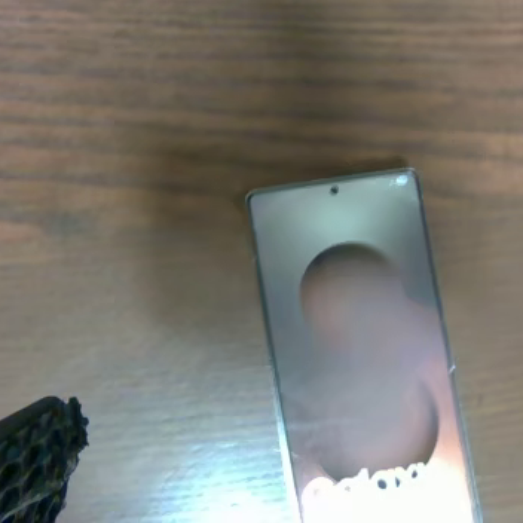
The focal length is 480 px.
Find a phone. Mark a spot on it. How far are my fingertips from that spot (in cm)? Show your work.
Where the fingertips would meet: at (304, 427), depth ≈ 9.5 cm
Phone: at (372, 431), depth ≈ 21.1 cm
Forward = object depth - fingertip depth = 21.1 - 9.5 = 11.6 cm
Right of the fingertips ≈ 2.9 cm
Down from the fingertips ≈ 4.3 cm
Total distance = sqrt(forward^2 + right^2 + down^2) = sqrt(11.6^2 + 2.9^2 + 4.3^2) = 12.7 cm
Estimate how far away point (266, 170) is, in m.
0.213
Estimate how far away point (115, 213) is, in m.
0.202
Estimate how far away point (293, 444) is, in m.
0.204
